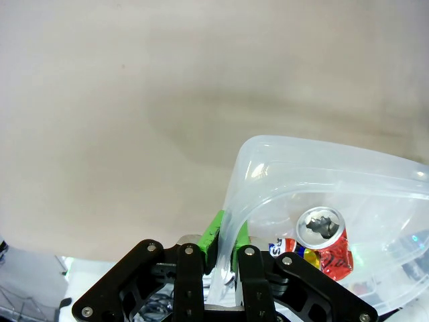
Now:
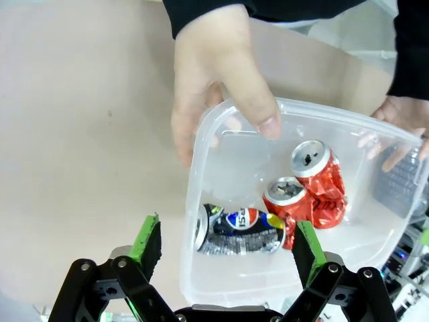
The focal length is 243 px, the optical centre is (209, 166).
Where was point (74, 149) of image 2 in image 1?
[66, 31]
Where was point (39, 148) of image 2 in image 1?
[28, 38]
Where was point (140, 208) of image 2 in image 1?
[147, 102]
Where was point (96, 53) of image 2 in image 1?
out of view
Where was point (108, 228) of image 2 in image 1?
[106, 132]
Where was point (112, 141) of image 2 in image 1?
[112, 15]
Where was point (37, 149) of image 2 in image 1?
[25, 40]
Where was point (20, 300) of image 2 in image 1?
[10, 239]
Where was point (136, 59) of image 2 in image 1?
out of view
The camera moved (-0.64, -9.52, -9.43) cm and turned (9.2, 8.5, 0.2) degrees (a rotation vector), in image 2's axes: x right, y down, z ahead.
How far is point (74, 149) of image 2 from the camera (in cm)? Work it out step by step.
In image 1: (66, 31)
Lens distortion: too large to triangulate
Depth by eye ≈ 30.2 cm
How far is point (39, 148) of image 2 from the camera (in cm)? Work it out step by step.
In image 1: (28, 38)
Lens distortion: too large to triangulate
Depth by eye ≈ 28.6 cm
